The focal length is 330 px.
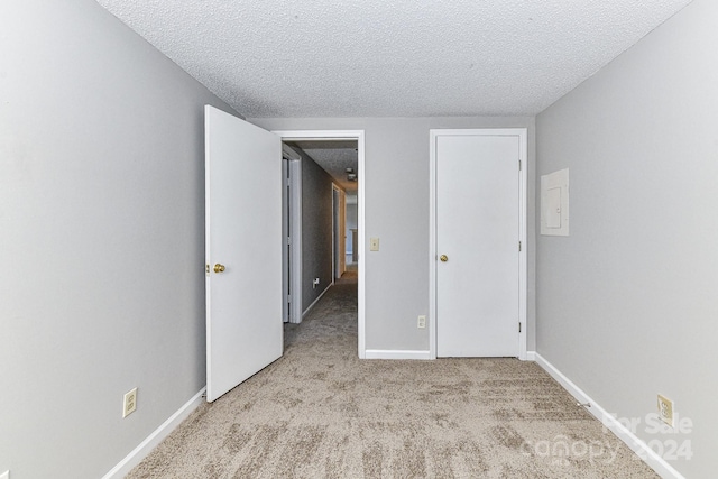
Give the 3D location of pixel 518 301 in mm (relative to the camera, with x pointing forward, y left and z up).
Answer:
(2822, -1379, -532)

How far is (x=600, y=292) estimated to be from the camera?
196cm

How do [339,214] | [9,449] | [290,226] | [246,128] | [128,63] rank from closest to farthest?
[9,449], [128,63], [246,128], [290,226], [339,214]

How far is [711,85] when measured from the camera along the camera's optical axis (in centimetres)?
127

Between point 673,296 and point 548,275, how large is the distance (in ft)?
3.78

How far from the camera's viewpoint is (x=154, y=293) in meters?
1.74

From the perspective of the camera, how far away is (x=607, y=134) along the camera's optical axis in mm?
1880

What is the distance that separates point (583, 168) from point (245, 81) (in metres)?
2.27

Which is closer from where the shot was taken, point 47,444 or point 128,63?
point 47,444

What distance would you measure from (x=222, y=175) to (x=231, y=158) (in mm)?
153

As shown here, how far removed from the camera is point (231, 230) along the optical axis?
2232 millimetres

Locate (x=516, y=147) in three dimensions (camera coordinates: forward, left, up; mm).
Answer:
(2773, -1337, 780)

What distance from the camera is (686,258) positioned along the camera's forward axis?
4.54 feet

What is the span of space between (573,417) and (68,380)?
8.39ft

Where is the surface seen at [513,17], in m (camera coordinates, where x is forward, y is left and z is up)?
(1.44, -0.68, 0.98)

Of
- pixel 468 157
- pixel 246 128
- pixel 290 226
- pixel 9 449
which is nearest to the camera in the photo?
pixel 9 449

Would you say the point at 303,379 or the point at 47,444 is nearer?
the point at 47,444

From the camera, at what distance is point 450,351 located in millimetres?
2852

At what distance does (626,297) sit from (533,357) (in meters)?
1.26

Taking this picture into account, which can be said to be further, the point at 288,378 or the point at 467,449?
the point at 288,378

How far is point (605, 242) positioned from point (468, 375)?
1.33 meters

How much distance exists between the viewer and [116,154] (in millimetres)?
1487

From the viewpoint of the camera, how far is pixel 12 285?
3.54 ft
